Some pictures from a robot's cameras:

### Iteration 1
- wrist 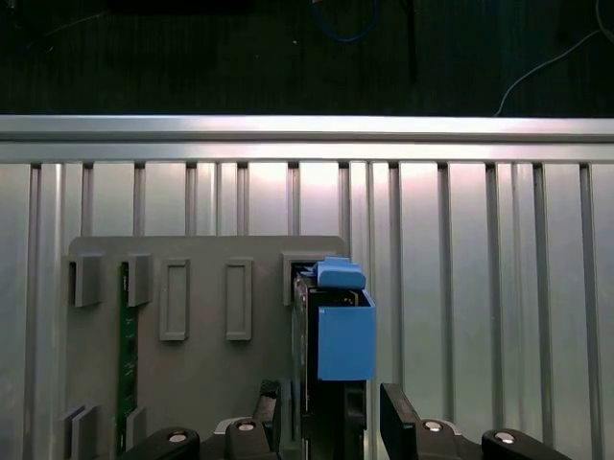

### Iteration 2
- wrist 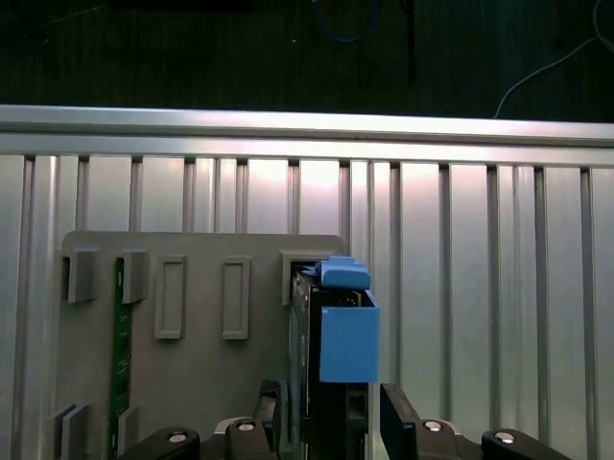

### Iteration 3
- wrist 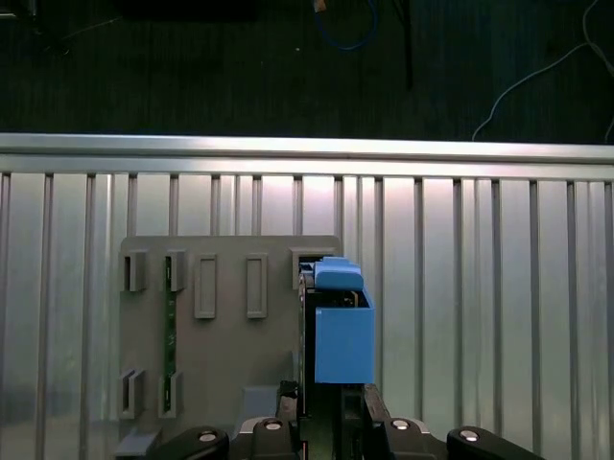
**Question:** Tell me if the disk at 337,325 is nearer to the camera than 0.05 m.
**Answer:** No

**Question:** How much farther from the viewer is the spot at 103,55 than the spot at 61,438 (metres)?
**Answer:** 0.821 m

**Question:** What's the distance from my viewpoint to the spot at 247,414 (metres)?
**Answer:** 0.339 m

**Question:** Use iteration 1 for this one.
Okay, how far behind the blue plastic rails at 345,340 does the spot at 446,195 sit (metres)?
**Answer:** 0.170 m

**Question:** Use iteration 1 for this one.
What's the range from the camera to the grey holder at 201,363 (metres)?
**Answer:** 0.278 m

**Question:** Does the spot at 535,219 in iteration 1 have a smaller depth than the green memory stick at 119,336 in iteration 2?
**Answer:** No

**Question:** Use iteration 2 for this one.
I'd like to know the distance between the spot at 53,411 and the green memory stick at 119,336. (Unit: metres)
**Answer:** 0.078 m

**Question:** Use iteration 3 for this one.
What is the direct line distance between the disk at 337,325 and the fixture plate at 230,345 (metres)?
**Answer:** 0.257 m

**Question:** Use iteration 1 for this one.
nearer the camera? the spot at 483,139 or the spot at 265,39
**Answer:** The spot at 483,139

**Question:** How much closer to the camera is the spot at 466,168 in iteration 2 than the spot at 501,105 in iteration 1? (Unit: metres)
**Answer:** 0.860 m

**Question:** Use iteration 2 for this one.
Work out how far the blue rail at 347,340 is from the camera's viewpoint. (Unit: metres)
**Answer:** 0.131 m

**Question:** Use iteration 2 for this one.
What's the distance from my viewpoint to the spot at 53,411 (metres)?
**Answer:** 0.265 m

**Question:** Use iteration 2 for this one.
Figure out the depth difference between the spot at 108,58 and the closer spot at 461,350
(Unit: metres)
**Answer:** 0.780 m

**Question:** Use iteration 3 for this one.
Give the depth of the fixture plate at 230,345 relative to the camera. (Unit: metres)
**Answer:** 0.350 m

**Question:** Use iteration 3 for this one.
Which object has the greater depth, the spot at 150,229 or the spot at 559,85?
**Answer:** The spot at 559,85

